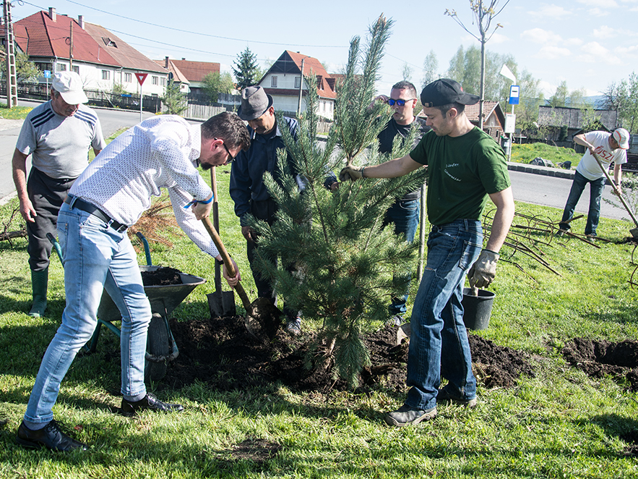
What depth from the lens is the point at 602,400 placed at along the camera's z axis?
333 centimetres

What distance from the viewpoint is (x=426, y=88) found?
2.90m

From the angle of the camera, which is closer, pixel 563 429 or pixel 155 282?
pixel 563 429

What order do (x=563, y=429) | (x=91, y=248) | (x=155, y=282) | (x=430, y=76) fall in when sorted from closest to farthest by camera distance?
(x=91, y=248)
(x=563, y=429)
(x=155, y=282)
(x=430, y=76)

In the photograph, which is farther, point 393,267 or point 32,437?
point 393,267

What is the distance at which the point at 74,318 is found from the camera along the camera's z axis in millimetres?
2412

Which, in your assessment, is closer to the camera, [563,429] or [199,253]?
[563,429]

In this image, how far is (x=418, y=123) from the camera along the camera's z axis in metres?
3.34

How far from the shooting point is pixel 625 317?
4.88 m

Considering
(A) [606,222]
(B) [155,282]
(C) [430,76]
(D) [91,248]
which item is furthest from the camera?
(C) [430,76]

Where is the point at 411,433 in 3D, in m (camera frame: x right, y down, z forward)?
(0.55, 1.14, 2.86)

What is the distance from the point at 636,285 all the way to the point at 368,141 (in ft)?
13.3

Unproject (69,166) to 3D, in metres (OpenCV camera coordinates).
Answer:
(-2.11, -0.62, 4.06)

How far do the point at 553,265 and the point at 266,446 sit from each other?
5.25 m

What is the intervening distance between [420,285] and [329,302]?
580 mm

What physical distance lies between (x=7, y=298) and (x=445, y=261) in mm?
3928

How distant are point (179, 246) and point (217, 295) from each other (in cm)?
259

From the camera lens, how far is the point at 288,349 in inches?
146

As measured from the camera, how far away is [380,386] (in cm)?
340

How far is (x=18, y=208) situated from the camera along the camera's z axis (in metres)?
7.12

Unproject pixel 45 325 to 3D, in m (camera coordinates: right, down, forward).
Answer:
(-2.23, 0.70, 3.92)

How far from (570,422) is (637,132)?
139 feet

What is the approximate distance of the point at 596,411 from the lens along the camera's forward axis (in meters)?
3.17
